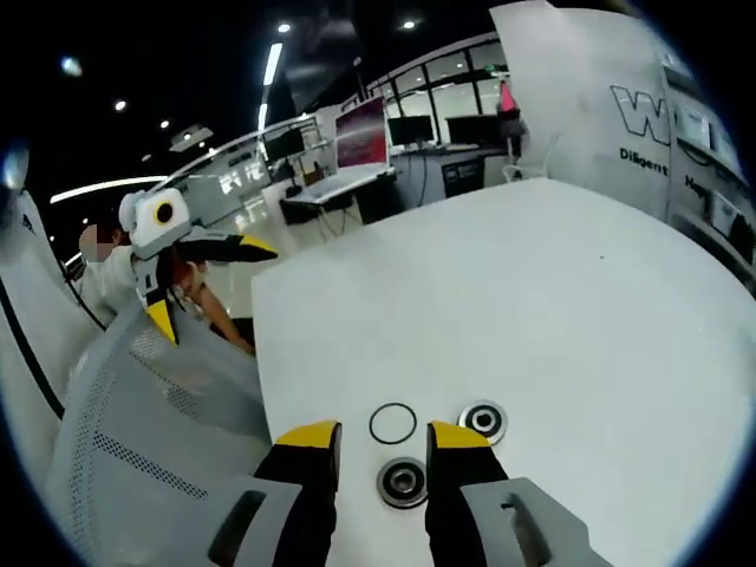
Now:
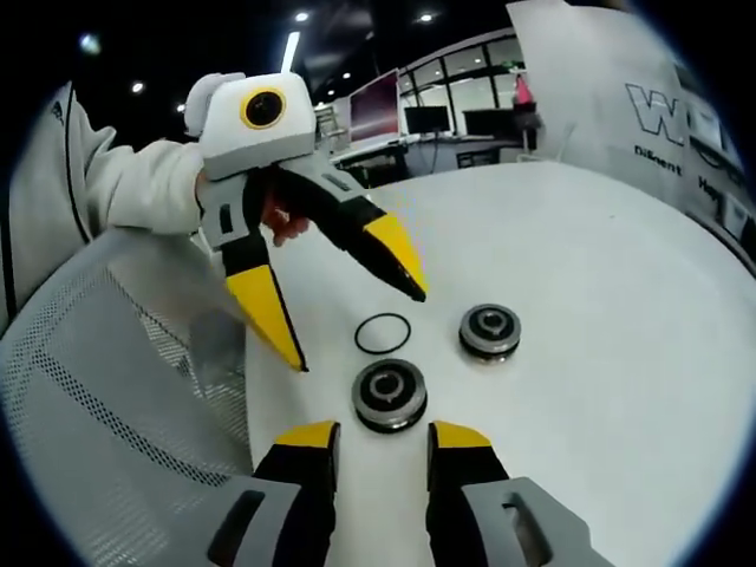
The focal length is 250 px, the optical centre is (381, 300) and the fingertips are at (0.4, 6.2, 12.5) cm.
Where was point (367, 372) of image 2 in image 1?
[387, 469]
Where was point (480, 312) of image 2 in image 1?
[473, 411]
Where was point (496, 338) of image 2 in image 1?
[487, 434]
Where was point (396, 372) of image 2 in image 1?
[409, 470]
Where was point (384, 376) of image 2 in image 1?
[401, 474]
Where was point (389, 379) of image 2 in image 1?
[404, 478]
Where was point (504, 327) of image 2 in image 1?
[495, 424]
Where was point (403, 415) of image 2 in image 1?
[416, 501]
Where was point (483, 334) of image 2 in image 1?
[478, 432]
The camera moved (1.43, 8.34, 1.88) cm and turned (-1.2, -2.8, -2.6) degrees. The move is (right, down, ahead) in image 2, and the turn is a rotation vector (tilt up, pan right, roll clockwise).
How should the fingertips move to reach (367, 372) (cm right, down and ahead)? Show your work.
Match in image 1: (387, 469)
Lens distortion: too large to triangulate
Estimated depth ≈ 14.1 cm
Right of the camera = (x - centre x) · depth / focal length = (367 - 381) · 14.1 / 250 = -0.8 cm
Down from the camera = (y - centre y) · depth / focal length = (372 - 300) · 14.1 / 250 = 4.1 cm
From the fingertips = (right, down, depth) - fingertips = (-0.8, 4.1, 14.1) - (0.4, 6.2, 12.5) = (-1.2, -2.1, 1.6) cm
Between the fingers? no
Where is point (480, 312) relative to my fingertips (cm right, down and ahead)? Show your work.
Match in image 1: (473, 411)
Lens distortion: too large to triangulate
Estimated depth ≈ 16.2 cm
Right of the camera ≈ 6.8 cm
Down from the camera ≈ 0.8 cm
From the fingertips = (right, down, depth) - fingertips = (6.8, 0.8, 16.2) - (0.4, 6.2, 12.5) = (6.4, -5.4, 3.7) cm
Between the fingers? no
